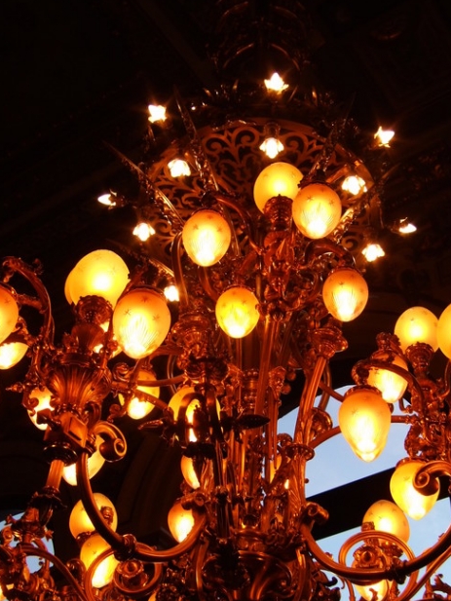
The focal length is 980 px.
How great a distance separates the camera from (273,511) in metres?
3.02

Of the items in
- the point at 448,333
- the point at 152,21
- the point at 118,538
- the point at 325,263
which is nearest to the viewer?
the point at 118,538

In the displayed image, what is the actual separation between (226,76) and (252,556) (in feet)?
6.98

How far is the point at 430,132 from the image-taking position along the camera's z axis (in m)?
5.87

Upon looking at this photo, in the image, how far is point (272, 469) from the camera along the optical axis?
3260 mm

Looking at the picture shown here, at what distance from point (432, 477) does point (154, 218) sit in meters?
1.78

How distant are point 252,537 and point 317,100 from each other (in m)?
1.83

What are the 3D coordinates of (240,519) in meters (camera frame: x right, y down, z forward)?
(0.04, 0.67, 2.96)

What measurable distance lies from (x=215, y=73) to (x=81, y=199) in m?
2.56

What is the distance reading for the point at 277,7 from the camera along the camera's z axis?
421 centimetres

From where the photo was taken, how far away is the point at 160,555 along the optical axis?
2818 millimetres

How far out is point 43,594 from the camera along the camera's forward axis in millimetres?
2925

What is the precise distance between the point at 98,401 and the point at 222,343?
2.62ft

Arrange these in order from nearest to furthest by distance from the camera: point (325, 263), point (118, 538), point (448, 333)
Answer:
1. point (118, 538)
2. point (448, 333)
3. point (325, 263)

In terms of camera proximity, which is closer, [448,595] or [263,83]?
[448,595]

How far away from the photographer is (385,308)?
5.60 m

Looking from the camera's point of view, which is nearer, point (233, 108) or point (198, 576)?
point (198, 576)

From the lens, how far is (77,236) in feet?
22.2

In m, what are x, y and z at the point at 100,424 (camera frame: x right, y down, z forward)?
(-0.37, 0.36, 2.87)

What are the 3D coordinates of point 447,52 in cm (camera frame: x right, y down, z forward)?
(127, -142, 569)

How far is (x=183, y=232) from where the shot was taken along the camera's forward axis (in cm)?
337

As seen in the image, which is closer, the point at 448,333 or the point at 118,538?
the point at 118,538

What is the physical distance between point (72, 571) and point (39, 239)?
4.06 metres
